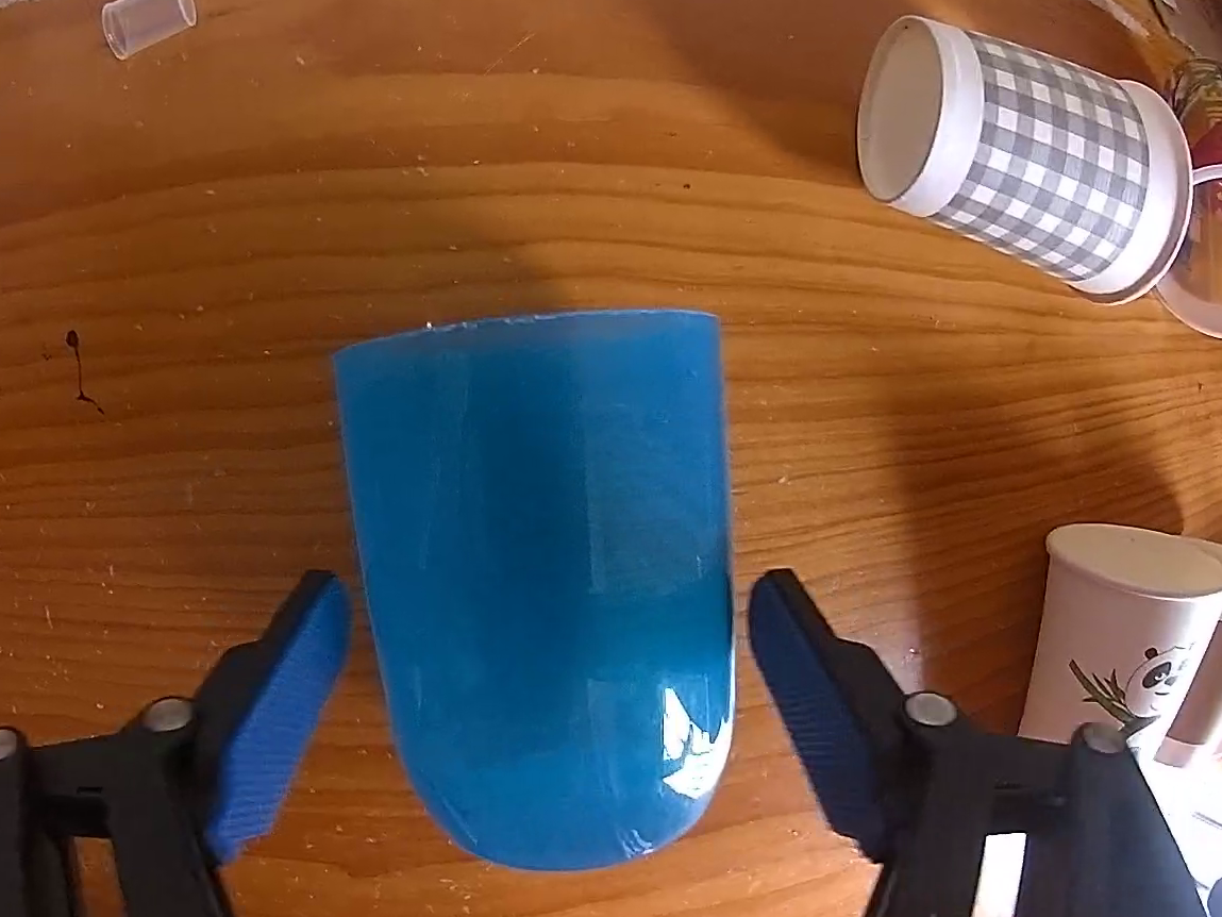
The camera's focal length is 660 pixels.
Distance of the blue cup from the lens? In inches, please. Approximately 4 inches.
narrower than 5 inches, the blue cup? (Y/N) Y
